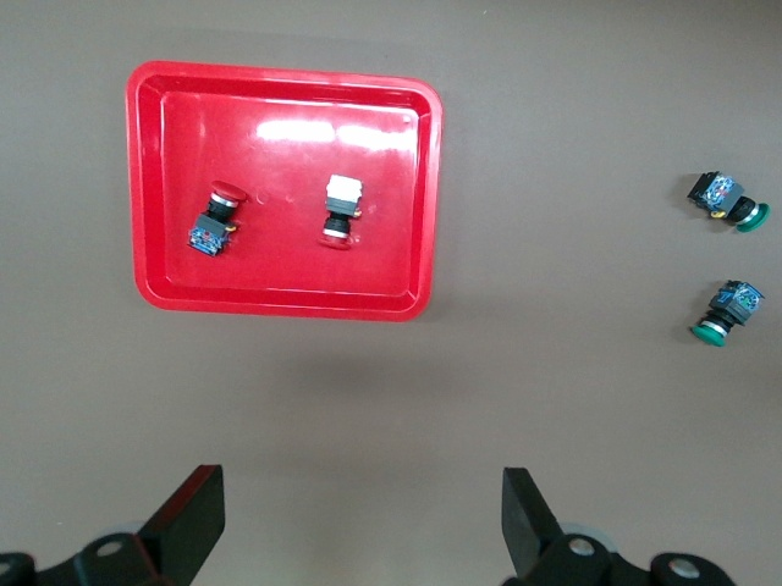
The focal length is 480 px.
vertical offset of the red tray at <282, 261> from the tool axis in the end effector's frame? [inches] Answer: up by 2.8
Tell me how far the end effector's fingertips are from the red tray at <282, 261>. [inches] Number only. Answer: 16.6
